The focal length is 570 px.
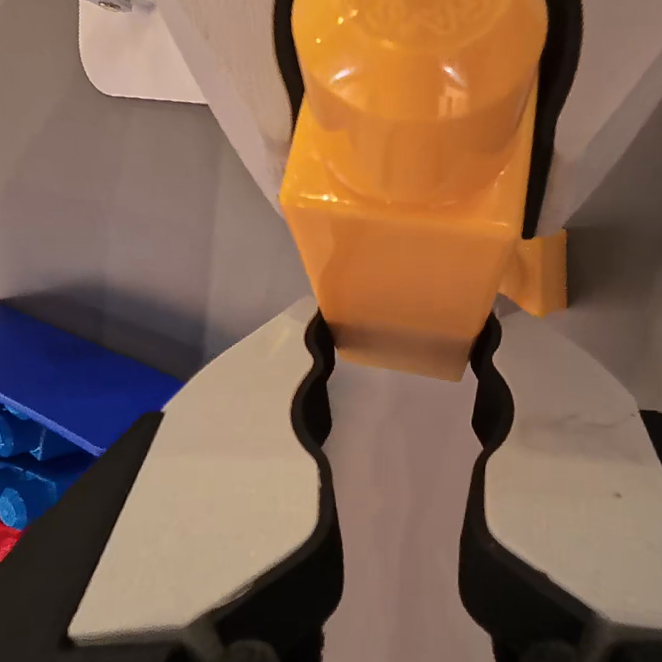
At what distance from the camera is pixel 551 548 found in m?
0.07

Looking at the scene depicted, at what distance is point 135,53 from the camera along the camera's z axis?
1.111 ft

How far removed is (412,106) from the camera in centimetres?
5.8

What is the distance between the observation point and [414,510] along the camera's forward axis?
0.895ft

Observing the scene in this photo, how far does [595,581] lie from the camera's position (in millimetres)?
62

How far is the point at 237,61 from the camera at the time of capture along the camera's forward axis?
0.08m

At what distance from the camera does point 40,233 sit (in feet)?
1.38

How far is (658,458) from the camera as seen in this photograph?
76 mm
